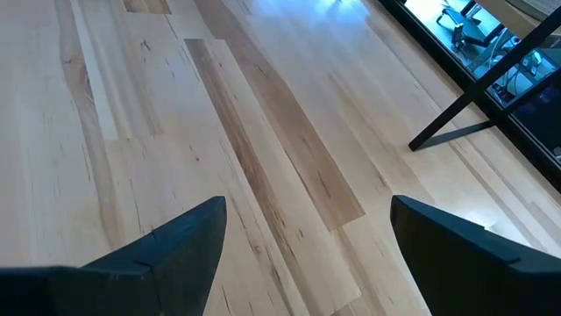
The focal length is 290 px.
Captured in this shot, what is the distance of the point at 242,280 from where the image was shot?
0.180 metres

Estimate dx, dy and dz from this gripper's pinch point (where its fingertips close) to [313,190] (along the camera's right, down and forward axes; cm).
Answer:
(1.2, 0.9, 12.9)

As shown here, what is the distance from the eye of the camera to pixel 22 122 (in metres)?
0.186

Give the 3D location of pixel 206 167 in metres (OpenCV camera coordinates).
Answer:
(-0.061, 0.007, 0.216)

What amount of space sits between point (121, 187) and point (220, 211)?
0.409 feet

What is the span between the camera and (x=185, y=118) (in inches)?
9.22

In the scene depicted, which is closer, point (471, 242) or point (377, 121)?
point (471, 242)

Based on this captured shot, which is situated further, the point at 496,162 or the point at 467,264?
the point at 496,162

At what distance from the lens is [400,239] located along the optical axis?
0.326ft

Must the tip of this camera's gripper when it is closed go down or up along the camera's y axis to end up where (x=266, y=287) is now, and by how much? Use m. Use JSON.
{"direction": "down", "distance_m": 0.064}

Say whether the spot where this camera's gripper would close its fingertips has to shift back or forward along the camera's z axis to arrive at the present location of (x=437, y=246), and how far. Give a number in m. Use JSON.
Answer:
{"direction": "back", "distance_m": 0.031}

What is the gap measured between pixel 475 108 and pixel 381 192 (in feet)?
0.927

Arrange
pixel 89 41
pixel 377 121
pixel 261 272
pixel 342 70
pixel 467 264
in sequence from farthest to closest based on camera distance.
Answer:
pixel 342 70 > pixel 377 121 > pixel 89 41 > pixel 261 272 > pixel 467 264

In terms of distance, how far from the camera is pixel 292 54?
1.119ft

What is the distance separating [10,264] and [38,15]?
0.214 metres

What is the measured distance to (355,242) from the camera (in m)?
0.225

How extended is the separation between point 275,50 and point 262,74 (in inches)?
2.05

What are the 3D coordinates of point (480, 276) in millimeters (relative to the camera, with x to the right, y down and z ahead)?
(44, 27, 64)

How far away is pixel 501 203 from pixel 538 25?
198mm

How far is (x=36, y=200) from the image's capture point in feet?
0.538

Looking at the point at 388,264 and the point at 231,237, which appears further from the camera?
the point at 388,264

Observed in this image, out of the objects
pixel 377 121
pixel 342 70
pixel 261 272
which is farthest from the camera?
pixel 342 70

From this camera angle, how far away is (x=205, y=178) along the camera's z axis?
21.0 centimetres

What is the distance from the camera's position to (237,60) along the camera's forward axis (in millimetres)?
299

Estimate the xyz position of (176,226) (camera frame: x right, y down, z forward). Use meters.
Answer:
(-0.030, 0.019, 0.078)

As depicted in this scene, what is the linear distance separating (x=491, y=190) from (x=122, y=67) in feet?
1.332

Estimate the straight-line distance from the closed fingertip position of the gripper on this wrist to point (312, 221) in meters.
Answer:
0.117
